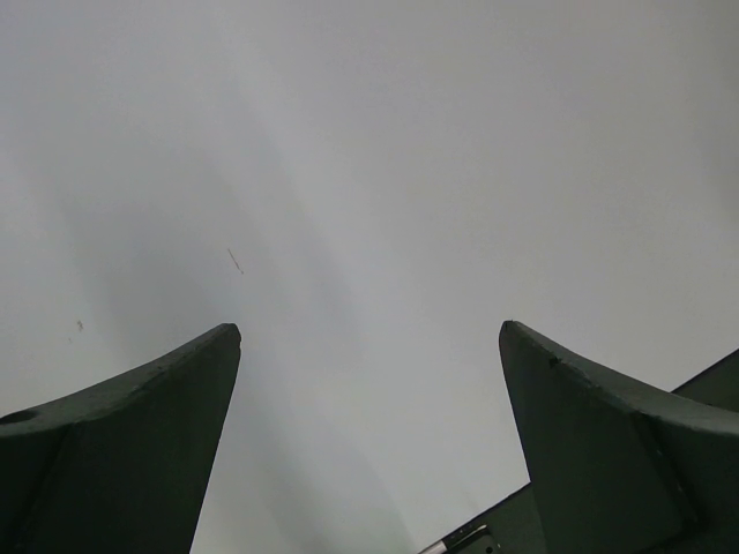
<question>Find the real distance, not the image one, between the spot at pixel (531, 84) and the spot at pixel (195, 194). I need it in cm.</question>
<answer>Approx. 33.8 cm.</answer>
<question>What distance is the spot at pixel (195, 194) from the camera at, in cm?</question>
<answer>Approx. 39.3 cm.</answer>
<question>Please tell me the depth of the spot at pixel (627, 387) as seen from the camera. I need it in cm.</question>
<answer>Approx. 8.9 cm.</answer>
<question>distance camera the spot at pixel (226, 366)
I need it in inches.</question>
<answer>Approx. 5.3 in.</answer>
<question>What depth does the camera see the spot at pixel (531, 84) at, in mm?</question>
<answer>Approx. 438 mm.</answer>
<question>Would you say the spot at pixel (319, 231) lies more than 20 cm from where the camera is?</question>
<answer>Yes.</answer>
